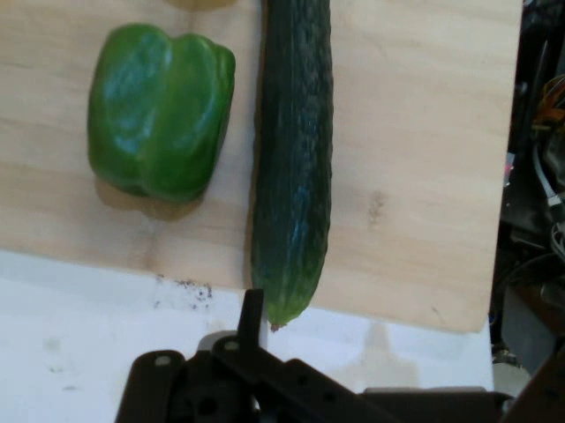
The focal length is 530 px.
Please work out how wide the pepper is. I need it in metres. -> 0.063 m
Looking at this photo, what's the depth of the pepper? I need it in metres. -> 0.240 m
